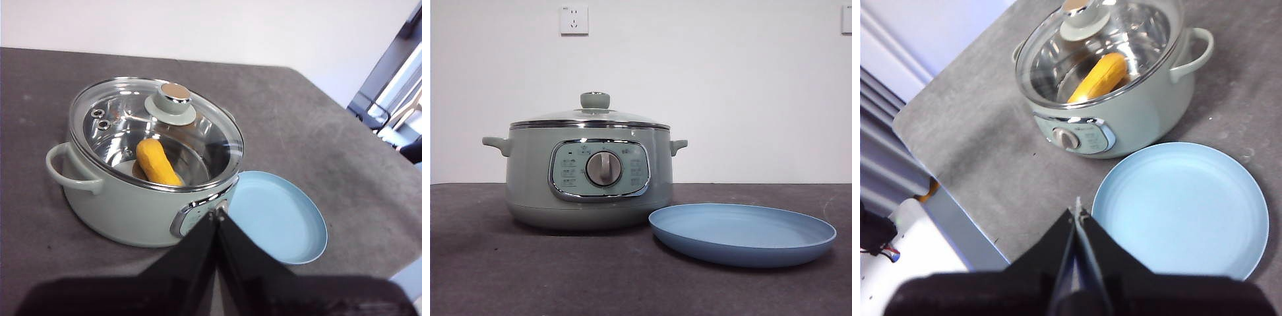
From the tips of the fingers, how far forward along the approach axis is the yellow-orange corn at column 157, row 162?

29.5 centimeters.

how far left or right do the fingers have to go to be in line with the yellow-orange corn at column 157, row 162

Left 8.6 centimeters.

